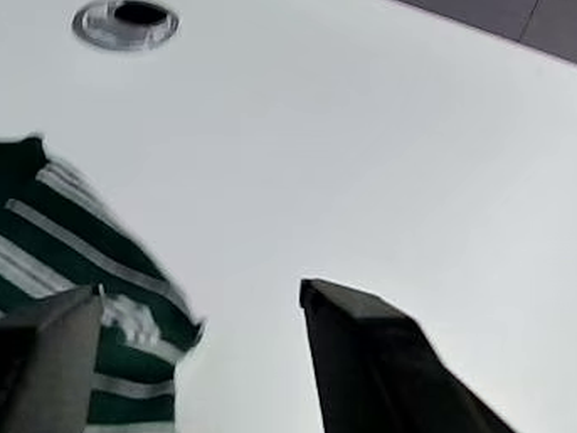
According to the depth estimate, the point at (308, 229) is 23.9 centimetres from the camera.
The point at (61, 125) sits 25.1 centimetres from the camera.
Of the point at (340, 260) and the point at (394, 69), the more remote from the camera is the point at (394, 69).
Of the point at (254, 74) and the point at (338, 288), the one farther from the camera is the point at (254, 74).
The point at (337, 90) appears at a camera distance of 31.4 centimetres.
